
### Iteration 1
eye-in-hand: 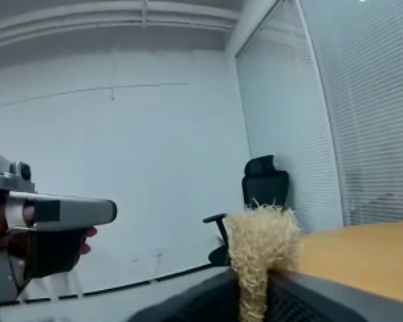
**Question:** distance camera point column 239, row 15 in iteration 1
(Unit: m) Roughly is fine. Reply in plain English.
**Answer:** I'd estimate 2.0 m.


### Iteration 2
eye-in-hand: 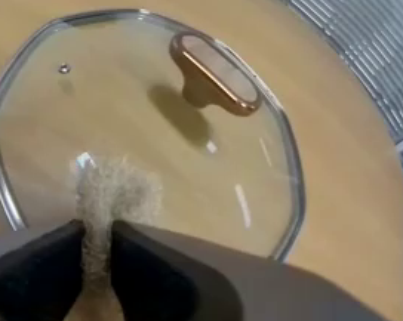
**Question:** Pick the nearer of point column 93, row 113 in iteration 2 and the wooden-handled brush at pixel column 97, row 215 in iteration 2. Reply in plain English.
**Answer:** The wooden-handled brush at pixel column 97, row 215 in iteration 2, by the look of it.

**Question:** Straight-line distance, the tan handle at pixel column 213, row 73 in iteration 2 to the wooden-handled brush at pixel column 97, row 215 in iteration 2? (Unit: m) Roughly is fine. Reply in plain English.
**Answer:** They're about 0.1 m apart.

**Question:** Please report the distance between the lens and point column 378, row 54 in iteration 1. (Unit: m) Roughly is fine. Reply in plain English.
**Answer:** 0.7 m from the camera.

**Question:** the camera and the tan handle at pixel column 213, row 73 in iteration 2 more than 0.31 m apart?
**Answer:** nope

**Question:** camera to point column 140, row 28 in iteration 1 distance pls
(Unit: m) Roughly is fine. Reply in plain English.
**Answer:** The camera is 2.3 m from point column 140, row 28 in iteration 1.

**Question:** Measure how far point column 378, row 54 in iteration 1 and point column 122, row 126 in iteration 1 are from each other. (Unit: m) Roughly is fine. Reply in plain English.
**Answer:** 2.2 m

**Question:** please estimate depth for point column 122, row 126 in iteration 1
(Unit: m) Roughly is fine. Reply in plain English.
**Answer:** I'd say 2.1 m.

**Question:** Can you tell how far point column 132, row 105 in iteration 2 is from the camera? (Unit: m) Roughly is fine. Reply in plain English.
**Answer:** It's 0.2 m away.

